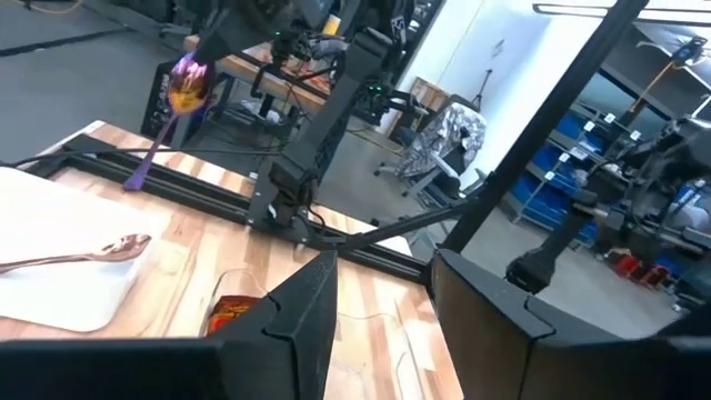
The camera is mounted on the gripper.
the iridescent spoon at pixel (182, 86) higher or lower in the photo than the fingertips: higher
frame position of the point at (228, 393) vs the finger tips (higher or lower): lower
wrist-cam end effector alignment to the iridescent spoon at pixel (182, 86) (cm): 18.6 left, 4.4 up
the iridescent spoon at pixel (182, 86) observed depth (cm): 35.6
